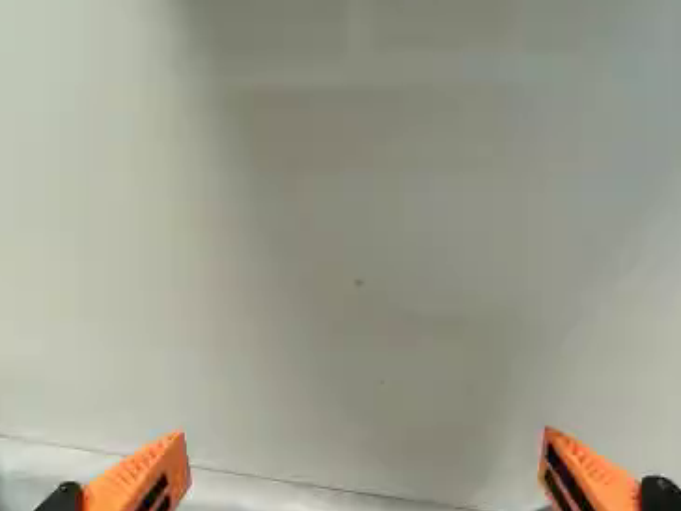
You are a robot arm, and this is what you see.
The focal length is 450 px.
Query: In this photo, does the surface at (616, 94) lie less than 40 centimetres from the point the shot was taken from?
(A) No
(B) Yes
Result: (B) Yes
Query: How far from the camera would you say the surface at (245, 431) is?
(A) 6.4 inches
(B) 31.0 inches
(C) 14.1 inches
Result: (C) 14.1 inches
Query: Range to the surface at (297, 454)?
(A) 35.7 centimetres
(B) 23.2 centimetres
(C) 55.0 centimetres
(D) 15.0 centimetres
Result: (A) 35.7 centimetres
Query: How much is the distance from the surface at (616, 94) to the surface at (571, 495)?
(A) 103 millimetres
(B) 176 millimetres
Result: (B) 176 millimetres
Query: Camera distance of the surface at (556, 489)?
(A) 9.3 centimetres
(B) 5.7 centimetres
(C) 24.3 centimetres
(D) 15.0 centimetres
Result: (D) 15.0 centimetres
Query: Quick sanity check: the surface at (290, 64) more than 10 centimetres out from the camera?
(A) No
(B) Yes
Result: (B) Yes
